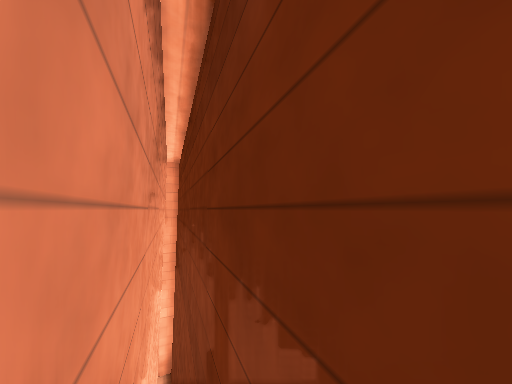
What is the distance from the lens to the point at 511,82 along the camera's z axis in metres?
0.064

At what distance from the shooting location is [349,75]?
0.124 m

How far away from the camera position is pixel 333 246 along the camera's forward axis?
0.131 meters

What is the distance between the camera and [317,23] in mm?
155

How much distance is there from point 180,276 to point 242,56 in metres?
1.608

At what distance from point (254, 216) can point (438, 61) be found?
20.7 cm

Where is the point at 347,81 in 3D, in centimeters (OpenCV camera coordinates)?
(5.9, -7.1, 12.6)

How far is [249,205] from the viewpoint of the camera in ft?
0.890

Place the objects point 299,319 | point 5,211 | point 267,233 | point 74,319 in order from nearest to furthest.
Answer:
point 5,211, point 74,319, point 299,319, point 267,233

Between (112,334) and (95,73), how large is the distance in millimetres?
242

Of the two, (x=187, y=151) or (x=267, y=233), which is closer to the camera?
(x=267, y=233)

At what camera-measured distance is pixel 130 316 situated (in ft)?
1.004

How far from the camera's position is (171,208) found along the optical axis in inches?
100.02

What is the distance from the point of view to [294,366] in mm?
165

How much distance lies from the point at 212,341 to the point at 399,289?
48.6cm

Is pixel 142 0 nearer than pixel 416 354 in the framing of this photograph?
No

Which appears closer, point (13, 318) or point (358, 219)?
point (13, 318)

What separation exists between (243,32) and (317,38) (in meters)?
0.235

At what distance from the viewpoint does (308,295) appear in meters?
0.152

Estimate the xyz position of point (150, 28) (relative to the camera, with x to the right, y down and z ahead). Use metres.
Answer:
(-0.212, -0.329, 0.395)

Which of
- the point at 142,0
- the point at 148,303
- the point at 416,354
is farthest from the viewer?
the point at 148,303

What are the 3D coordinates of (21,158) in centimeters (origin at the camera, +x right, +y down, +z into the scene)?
(-8.3, -1.2, 7.0)

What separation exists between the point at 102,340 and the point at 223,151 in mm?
336
